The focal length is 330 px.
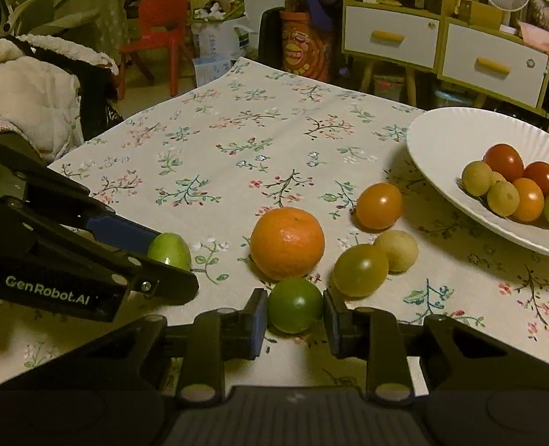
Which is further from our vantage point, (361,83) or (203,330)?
(361,83)

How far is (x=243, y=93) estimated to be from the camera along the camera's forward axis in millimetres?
419

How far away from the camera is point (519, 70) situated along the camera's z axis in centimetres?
74.9

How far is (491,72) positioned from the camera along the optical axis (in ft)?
2.70

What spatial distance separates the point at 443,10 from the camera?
2.690ft

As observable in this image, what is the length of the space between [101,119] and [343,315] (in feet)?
1.82

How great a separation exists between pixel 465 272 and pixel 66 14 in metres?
2.44

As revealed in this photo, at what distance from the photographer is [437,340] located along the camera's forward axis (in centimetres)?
7.2

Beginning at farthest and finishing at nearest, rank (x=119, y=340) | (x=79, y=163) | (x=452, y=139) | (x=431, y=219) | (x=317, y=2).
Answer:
(x=317, y=2)
(x=79, y=163)
(x=452, y=139)
(x=431, y=219)
(x=119, y=340)

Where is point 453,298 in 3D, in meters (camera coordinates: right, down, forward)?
(0.101, 0.044, 0.165)

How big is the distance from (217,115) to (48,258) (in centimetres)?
30.6

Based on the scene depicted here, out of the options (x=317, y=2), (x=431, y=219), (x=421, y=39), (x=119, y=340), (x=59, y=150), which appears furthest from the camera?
(x=317, y=2)

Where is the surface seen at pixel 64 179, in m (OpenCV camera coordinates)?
(-0.128, -0.026, 0.170)

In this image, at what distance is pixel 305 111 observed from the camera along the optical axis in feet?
1.19

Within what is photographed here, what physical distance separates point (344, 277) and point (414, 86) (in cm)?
116.2

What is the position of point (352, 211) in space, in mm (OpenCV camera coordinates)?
(56, -9, 232)

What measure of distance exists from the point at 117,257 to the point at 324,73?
4.635 ft

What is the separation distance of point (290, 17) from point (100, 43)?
1.38 meters

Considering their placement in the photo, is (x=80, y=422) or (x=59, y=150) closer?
(x=80, y=422)

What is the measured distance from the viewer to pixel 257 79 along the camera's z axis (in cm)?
45.0

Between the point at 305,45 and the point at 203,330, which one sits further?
the point at 305,45

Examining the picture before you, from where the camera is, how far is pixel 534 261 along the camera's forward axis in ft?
0.59

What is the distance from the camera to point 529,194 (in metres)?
0.19
